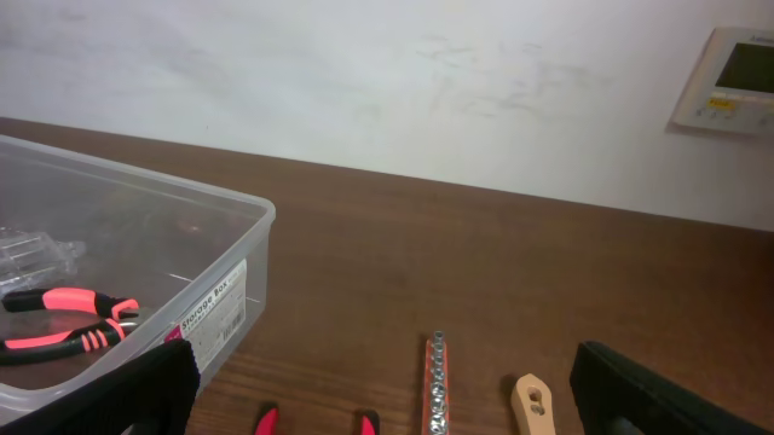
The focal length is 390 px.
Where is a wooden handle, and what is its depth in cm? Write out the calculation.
Position in the image: (530, 398)
Edges: (511, 407), (552, 403)
Apparent size = sqrt((552 - 511)**2 + (407 - 403)**2) = 41 px
Physical size ~ 2.8 cm
Depth = focal length * physical size / apparent size = 390 * 2.8 / 41 = 26.6 cm
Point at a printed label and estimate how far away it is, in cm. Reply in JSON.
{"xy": [213, 319], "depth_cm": 24.5}
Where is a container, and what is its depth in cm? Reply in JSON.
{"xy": [171, 231], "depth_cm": 34.2}
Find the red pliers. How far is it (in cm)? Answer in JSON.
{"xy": [33, 349], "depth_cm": 25.9}
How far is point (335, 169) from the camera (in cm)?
61.9
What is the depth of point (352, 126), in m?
0.60
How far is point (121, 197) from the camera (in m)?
0.34
